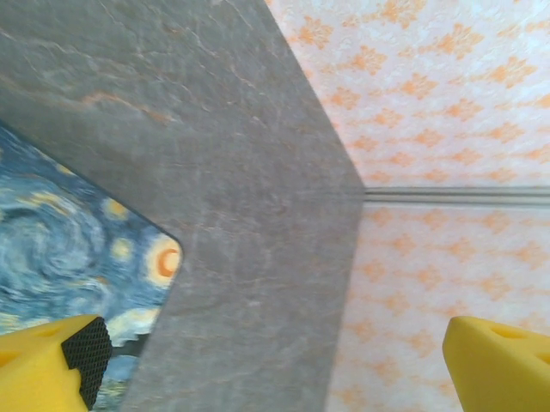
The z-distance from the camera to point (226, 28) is 0.388m.
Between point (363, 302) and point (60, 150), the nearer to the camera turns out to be point (60, 150).
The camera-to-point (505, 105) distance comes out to 0.532m.
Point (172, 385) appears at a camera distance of 0.336m.
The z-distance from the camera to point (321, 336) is 0.644m.
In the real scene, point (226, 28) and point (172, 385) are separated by 0.392m, point to point.
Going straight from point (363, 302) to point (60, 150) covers 0.717m.
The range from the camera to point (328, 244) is 0.659m.
